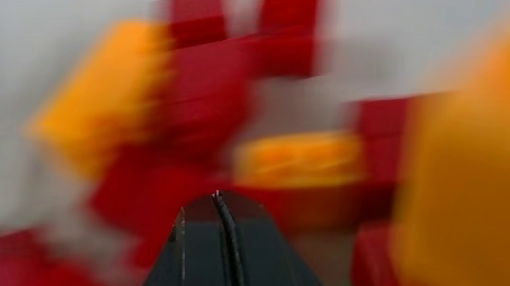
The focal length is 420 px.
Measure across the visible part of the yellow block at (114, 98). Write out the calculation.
Physical span ≈ 6.0 cm
Endpoints: (63, 160), (167, 36)
Span in pixels = √((167 - 63)² + (160 - 36)²) = 162 px
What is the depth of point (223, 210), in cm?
7.9
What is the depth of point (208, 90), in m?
0.138
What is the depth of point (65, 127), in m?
0.136
